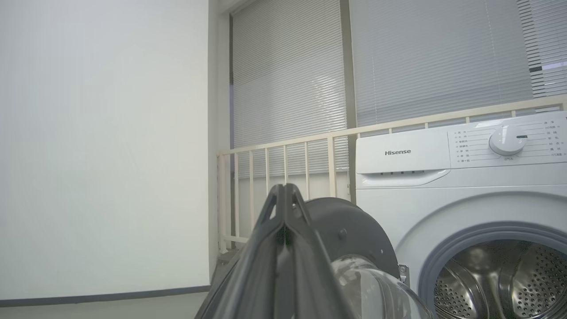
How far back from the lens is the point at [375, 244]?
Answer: 358 mm or so.
